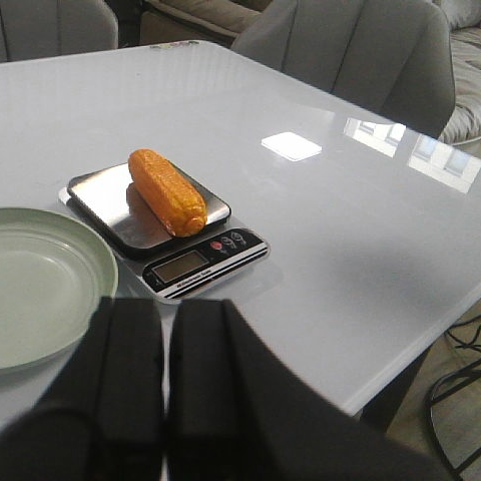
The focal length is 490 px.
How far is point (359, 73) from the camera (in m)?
1.092
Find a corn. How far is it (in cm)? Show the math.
Position in the image: (168, 192)
Endpoints: (149, 205), (184, 178)
Span in the image = √((184 - 149)² + (205 - 178)²) = 44 px
Physical span ≈ 4.4 cm
Depth = focal length × physical span / span in the image = 490 × 4.4 / 44 = 49.0 cm
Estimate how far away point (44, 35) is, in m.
1.197
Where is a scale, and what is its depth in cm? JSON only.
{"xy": [174, 268], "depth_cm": 45.9}
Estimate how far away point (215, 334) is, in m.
0.096
